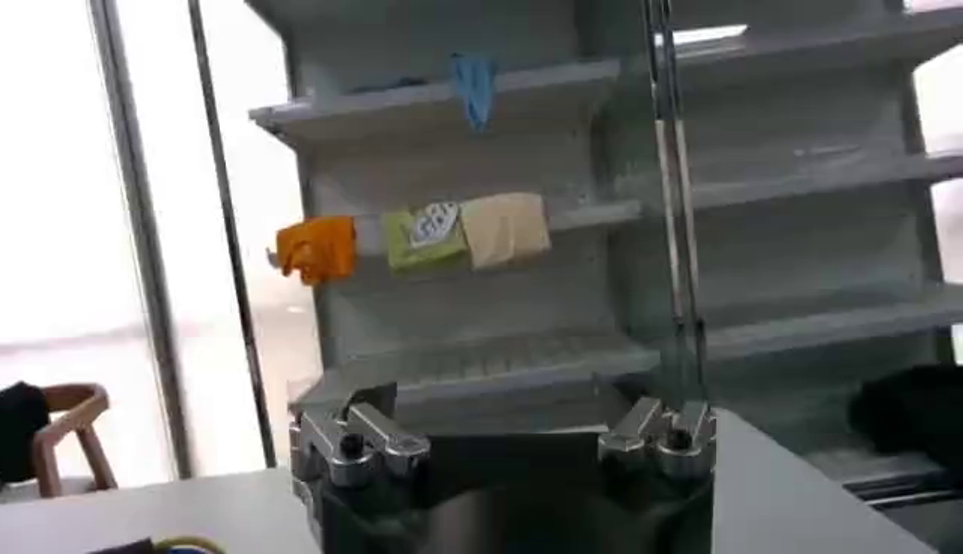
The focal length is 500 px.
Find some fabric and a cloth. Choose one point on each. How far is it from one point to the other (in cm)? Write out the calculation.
Fabric: at (24, 413), depth ~ 161.4 cm
Cloth: at (503, 219), depth ~ 117.0 cm
Gap across the image ~ 165.1 cm
Depth gap = 161.4 - 117.0 = 44.4 cm
Straight-line distance = sqrt(gap across the image**2 + depth gap**2) = sqrt(165.1**2 + 44.4**2) = 171.0 cm
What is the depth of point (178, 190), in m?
1.800
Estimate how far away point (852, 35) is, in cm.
122.1
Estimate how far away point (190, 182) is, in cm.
179.6
